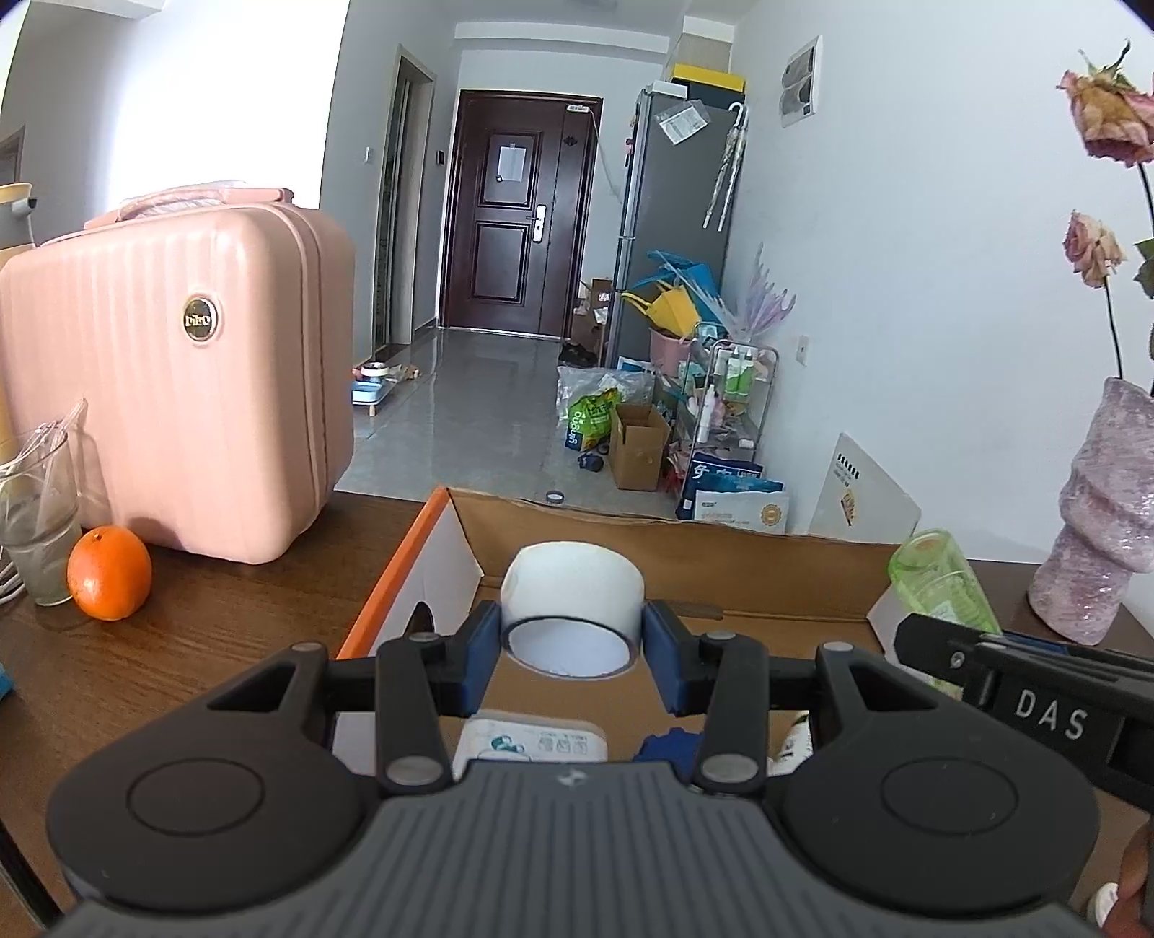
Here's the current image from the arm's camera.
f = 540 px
Right or left: which way would the orange at 122,574 need to move to be horizontally centred in the frame?

right

Where is the pink case at 218,444 relative to the tape roll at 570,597 in the image, left or right?

left

If the gripper fingers can only open to 7 cm, is the tape roll narrow enough to fit between them?

Yes.

